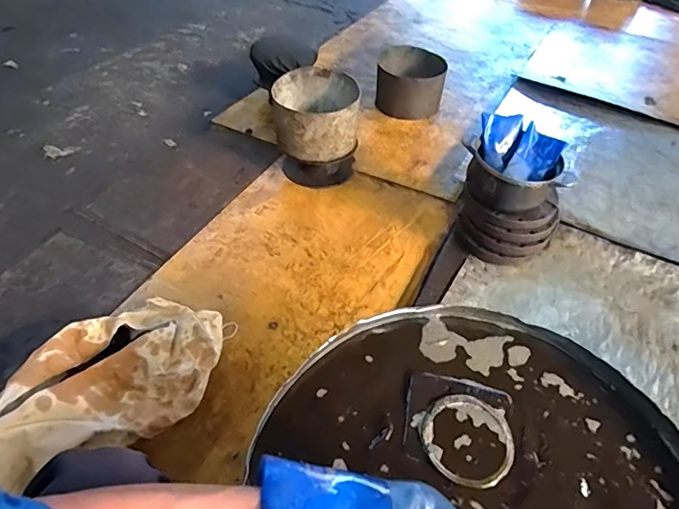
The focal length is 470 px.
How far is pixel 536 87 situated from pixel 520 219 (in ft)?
3.96

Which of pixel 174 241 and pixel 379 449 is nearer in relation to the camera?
pixel 379 449

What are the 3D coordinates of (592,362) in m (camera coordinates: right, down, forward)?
(0.382, 0.163, 0.716)

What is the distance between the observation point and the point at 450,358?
0.71m

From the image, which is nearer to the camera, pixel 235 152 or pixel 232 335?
pixel 232 335

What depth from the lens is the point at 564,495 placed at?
1.918 ft

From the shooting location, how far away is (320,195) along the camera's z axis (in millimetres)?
1579

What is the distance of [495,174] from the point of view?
3.918 ft

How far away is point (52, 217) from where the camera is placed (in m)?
1.41

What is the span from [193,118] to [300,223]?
28.01 inches

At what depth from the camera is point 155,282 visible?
1.28 m

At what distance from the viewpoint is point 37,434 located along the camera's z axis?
2.729ft

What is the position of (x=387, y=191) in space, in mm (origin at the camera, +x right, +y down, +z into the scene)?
(162, -212, 1608)

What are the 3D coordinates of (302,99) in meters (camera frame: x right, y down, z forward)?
(-0.130, -0.540, 1.653)

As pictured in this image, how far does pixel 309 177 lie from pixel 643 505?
1.27m

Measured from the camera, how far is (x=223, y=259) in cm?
136.1

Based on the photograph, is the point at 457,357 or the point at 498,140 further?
the point at 498,140

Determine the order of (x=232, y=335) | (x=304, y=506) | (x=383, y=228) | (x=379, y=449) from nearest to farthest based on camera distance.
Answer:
(x=304, y=506)
(x=379, y=449)
(x=232, y=335)
(x=383, y=228)

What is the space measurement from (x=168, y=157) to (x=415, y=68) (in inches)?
41.47

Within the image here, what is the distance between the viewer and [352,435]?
628mm

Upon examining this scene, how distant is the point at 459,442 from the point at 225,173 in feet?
4.08

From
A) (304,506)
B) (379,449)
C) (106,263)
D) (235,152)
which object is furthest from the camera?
(235,152)

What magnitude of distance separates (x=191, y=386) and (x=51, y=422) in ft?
0.84
